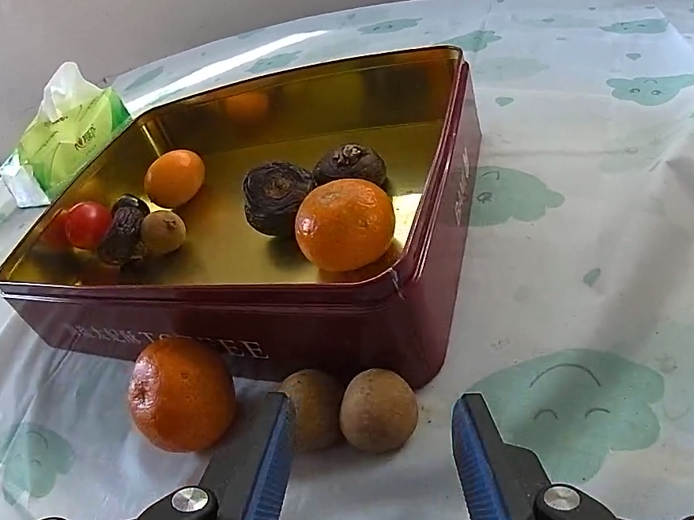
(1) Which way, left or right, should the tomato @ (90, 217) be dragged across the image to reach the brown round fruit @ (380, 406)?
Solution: right
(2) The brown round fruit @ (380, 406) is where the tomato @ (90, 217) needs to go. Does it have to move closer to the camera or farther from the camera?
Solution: closer
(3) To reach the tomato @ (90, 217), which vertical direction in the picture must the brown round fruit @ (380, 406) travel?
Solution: up
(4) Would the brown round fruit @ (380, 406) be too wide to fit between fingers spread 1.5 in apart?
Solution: no
